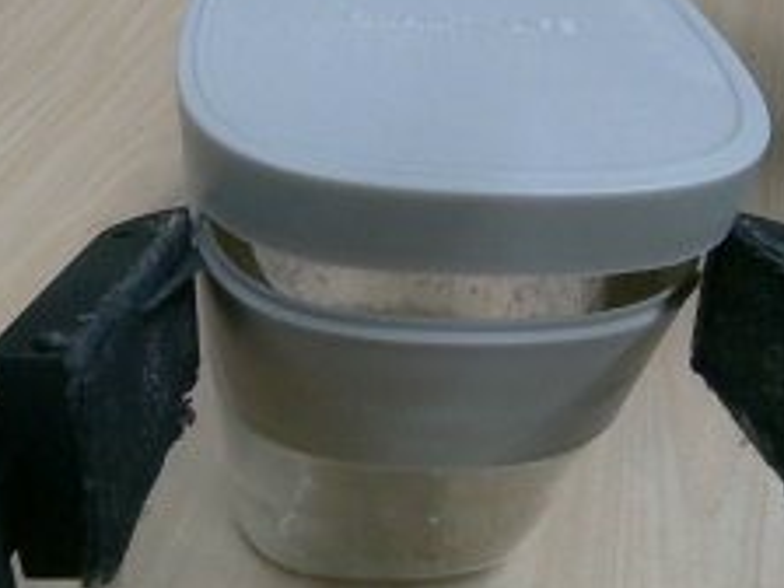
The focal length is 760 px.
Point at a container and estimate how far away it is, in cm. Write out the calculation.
Location: (477, 113)
Edge pixels: (204, 255), (737, 207)
Size in the image = sqrt((737 - 204)**2 + (255 - 207)**2) = 535 px
Real size ~ 5.8 cm
Depth = focal length * real size / size in the image = 760 * 5.8 / 535 = 8.2 cm
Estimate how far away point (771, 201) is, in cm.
25.9
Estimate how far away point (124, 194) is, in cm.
23.5
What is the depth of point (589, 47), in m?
0.090
